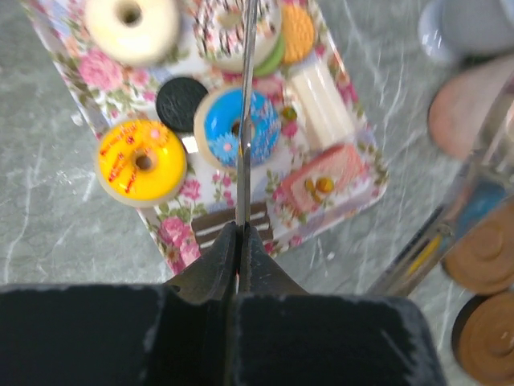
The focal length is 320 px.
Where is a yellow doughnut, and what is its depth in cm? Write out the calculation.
Location: (140, 157)
Edges: (95, 163), (186, 163)
Apparent size = 186 - 95 = 91 px
Real size ≈ 6.5 cm
Depth = focal length × real size / apparent size = 320 × 6.5 / 91 = 22.9 cm
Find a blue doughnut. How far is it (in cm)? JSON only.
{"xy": [223, 112], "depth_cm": 23.4}
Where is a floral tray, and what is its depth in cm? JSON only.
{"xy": [111, 92], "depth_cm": 26.0}
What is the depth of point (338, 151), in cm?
25.9
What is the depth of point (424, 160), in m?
0.312
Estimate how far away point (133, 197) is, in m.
0.233
